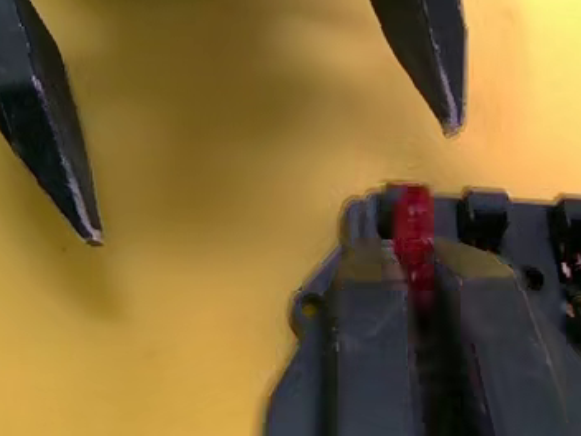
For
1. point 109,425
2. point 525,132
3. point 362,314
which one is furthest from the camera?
point 525,132

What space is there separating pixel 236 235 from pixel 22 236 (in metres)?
0.044

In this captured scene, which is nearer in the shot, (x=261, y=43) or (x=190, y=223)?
(x=190, y=223)

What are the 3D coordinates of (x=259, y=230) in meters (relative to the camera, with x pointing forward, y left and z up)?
(0.140, 0.006, -0.003)

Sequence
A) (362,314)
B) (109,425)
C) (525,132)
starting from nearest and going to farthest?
(362,314) → (109,425) → (525,132)

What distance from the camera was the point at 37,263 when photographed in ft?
0.445

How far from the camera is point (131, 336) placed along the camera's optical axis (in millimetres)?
129

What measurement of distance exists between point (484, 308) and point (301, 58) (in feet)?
0.352

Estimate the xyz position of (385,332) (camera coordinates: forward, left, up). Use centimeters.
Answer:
(6.8, -1.0, -1.2)

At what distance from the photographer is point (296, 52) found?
0.541ft

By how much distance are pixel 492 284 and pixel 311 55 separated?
103 mm

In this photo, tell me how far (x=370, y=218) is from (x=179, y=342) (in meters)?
0.044

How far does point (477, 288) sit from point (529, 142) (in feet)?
0.299

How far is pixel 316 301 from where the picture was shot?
13.0 cm

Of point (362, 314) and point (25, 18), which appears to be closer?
point (362, 314)

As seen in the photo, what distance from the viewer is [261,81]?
0.160 m

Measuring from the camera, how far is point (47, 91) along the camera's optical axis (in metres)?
0.126

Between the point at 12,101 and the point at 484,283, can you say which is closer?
the point at 484,283

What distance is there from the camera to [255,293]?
133 mm

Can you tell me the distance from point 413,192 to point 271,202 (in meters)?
0.039

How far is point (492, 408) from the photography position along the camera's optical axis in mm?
60

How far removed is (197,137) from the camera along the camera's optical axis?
15.1 centimetres

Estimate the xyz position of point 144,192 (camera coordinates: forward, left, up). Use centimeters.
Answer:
(14.4, 3.1, 0.6)
